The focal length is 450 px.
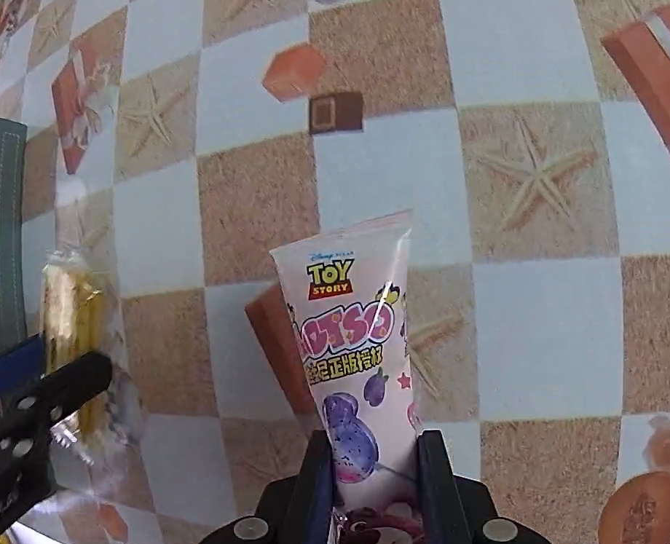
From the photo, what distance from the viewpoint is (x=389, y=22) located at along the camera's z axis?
18.4 cm

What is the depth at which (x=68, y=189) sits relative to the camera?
0.254 metres

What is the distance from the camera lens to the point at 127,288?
0.769 ft

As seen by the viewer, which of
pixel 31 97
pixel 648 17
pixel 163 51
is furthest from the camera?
pixel 31 97

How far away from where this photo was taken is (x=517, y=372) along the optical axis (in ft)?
0.545

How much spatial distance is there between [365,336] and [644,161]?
0.140m

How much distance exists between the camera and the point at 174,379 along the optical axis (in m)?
0.223

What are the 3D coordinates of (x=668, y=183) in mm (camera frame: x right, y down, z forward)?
(133, -41, 143)

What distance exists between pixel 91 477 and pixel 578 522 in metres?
0.298

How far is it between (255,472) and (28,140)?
0.958 feet

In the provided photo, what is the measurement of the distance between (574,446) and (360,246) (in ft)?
0.431

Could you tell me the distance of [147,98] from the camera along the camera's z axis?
23.0 centimetres

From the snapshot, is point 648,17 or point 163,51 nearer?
point 648,17

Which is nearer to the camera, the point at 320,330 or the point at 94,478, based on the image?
the point at 320,330

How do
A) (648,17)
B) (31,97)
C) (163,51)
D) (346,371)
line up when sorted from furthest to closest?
1. (31,97)
2. (163,51)
3. (648,17)
4. (346,371)

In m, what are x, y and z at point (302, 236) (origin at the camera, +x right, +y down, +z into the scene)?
(-0.014, -0.016, 0.197)

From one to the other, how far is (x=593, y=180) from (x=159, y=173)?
0.209 metres

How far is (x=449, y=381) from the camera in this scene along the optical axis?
0.176 m

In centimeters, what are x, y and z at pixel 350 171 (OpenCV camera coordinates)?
(0.6, -4.3, 19.0)

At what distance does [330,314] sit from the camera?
4.10 inches

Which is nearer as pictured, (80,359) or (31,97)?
(80,359)

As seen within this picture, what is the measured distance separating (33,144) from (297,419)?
0.915ft

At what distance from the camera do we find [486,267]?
0.561 feet
